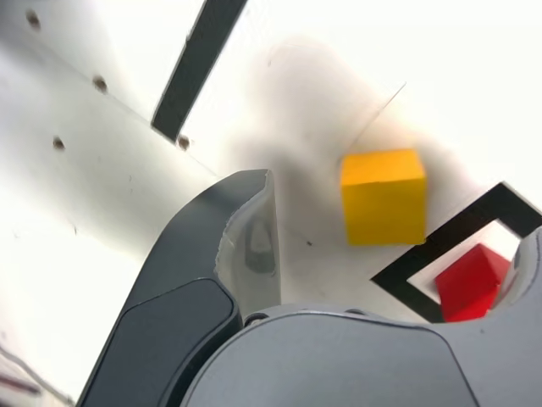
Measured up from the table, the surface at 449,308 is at 31 mm.
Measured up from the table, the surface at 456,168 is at 0 mm.
